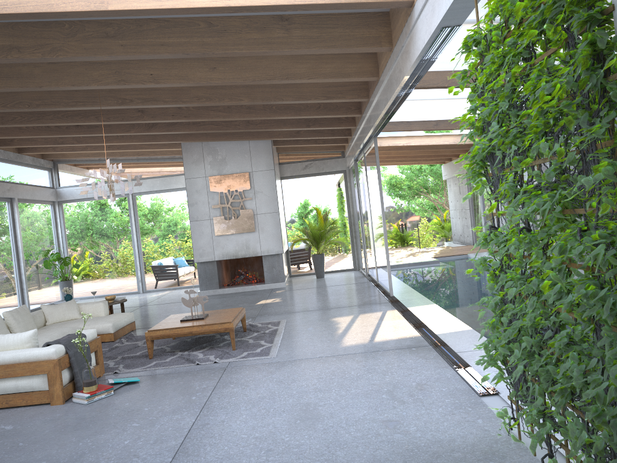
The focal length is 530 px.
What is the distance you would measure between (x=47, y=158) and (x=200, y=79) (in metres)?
8.74

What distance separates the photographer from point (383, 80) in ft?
21.1

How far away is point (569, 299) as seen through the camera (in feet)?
6.64

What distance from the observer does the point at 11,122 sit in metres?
9.15

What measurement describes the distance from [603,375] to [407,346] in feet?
12.4

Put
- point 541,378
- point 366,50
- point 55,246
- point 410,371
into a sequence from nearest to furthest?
point 541,378 → point 410,371 → point 366,50 → point 55,246

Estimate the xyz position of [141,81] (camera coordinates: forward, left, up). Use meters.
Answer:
(6.78, 2.12, 1.91)

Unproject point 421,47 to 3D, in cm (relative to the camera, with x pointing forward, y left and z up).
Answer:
(443, -94, 153)

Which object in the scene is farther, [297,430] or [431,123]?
[431,123]

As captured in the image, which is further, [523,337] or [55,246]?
[55,246]

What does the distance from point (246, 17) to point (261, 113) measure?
140 inches

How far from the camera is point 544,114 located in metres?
2.21

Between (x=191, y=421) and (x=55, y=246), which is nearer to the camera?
(x=191, y=421)

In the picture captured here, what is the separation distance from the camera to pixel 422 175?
2361 centimetres

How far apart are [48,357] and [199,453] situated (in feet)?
7.28

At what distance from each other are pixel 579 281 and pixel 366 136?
285 inches

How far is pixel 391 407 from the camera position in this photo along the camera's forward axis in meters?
3.94

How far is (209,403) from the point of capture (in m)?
4.48

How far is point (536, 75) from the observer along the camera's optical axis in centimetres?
221

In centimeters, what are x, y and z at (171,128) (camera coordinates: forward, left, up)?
(1030, 264, 199)

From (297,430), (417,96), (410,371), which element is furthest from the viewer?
(417,96)

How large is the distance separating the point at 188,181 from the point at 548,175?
1065cm

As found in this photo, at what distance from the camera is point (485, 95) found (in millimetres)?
2756
